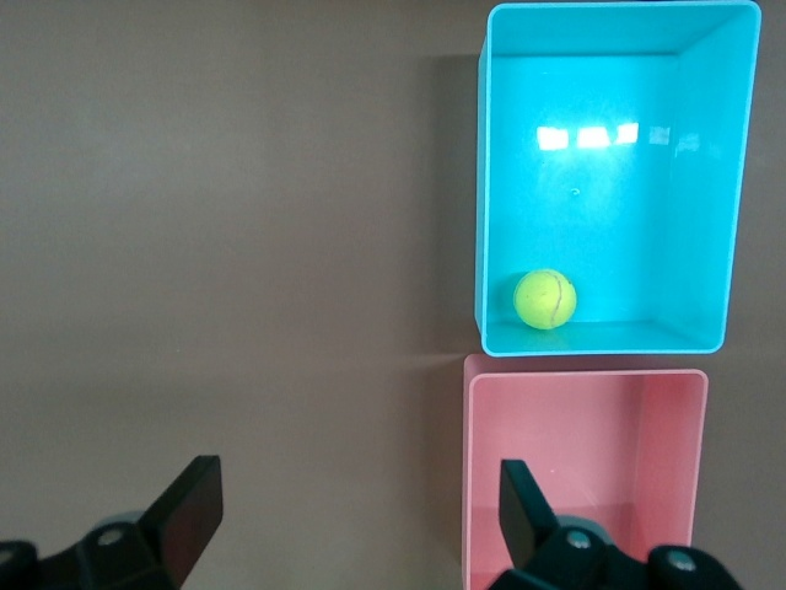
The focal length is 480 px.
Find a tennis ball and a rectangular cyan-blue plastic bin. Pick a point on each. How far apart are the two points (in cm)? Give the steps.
Tennis ball: at (544, 298), depth: about 50.1 cm
Rectangular cyan-blue plastic bin: at (615, 105), depth: about 52.1 cm
Gap in the image plane: about 23.0 cm
Depth gap = 52.1 - 50.1 = 2.0 cm
Total distance = sqrt(gap in the image plane^2 + depth gap^2) = sqrt(23.0^2 + 2.0^2) = 23.1 cm
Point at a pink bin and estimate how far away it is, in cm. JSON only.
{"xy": [607, 441], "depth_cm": 58.5}
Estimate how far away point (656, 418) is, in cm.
56.2
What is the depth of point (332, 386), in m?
0.572
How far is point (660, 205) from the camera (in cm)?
54.0
